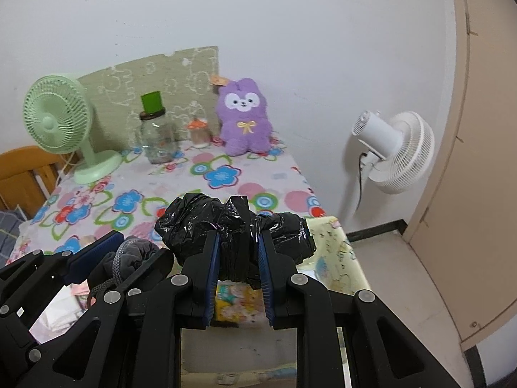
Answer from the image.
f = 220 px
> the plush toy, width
12.2 cm
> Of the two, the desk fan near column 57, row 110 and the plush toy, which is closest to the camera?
The desk fan
